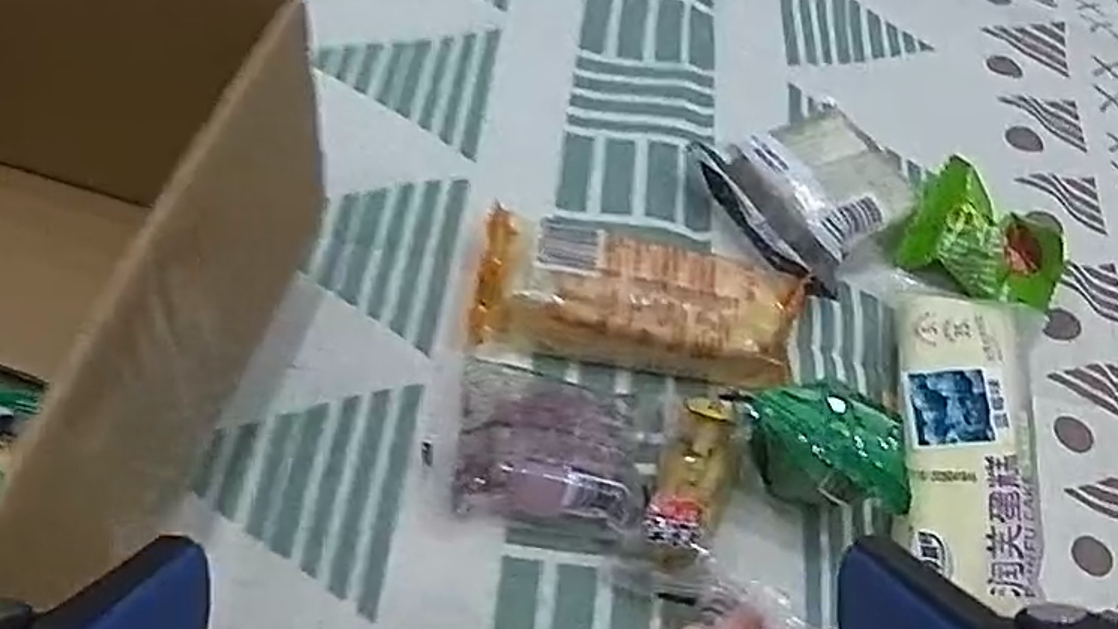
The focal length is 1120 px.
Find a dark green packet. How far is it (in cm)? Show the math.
Position in the image: (825, 438)
Endpoints: (820, 382), (831, 500)
Size in pixels = sqrt((831 - 820)^2 + (500 - 382)^2) = 119 px
Physical size: about 3.2 cm
Distance from the camera = focal length * physical size / size in pixels = 1120 * 3.2 / 119 = 30.1 cm
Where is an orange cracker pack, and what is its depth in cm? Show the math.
Position in the image: (630, 295)
Endpoints: (476, 273), (794, 329)
Size in pixels = sqrt((794 - 476)^2 + (329 - 273)^2) = 323 px
Physical size: about 9.7 cm
Distance from the camera = focal length * physical size / size in pixels = 1120 * 9.7 / 323 = 33.6 cm
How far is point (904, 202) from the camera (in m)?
0.38
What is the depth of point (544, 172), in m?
0.39
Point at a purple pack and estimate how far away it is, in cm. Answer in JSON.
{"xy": [541, 462], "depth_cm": 28.9}
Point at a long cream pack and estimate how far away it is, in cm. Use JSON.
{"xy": [967, 421], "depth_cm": 32.1}
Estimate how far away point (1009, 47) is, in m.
0.47
